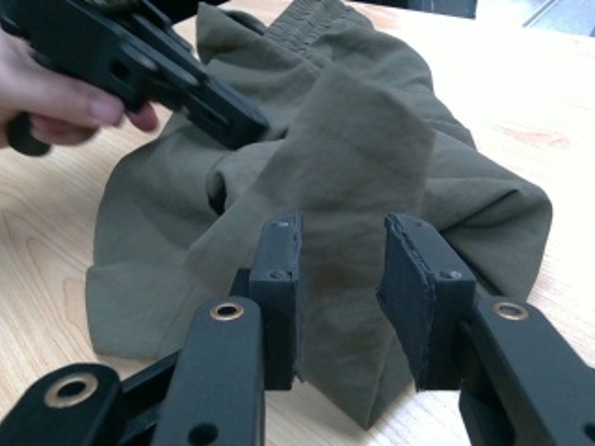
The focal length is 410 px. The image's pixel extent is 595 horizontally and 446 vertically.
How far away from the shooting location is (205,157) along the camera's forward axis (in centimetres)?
22.8

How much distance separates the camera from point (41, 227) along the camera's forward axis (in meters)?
0.29

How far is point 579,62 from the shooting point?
0.35 metres

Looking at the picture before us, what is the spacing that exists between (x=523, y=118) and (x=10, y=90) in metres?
0.33

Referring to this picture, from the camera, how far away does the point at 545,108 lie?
1.005ft

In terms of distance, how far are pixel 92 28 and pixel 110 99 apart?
0.03 m

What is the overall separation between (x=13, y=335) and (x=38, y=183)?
0.15m

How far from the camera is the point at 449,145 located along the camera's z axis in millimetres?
227

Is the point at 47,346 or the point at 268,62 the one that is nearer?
the point at 47,346

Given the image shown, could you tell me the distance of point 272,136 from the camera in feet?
0.75

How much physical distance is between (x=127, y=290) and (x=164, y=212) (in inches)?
1.92

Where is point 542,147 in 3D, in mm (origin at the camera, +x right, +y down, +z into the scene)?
(171, -53, 275)

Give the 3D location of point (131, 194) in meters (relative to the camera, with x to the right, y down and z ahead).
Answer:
(-0.102, -0.018, 0.252)

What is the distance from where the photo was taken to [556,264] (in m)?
0.21

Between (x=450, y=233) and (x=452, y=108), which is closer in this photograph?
(x=450, y=233)

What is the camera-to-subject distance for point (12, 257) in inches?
10.87

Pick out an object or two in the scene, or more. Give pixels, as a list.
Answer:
- fabric (341, 231)

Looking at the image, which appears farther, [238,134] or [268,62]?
[268,62]
